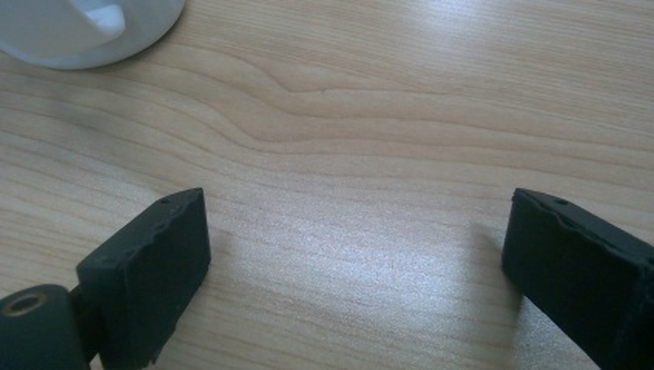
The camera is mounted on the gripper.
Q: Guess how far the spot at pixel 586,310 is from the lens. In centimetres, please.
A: About 6.5 cm.
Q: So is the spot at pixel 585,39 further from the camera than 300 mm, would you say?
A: nope
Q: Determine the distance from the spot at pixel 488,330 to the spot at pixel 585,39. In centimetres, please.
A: ~13.3 cm
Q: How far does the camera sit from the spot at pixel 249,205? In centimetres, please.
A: The depth is 11.0 cm.
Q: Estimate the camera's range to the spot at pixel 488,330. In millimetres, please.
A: 94 mm or so.
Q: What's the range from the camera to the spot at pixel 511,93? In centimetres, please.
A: The camera is 13.1 cm from the spot at pixel 511,93.
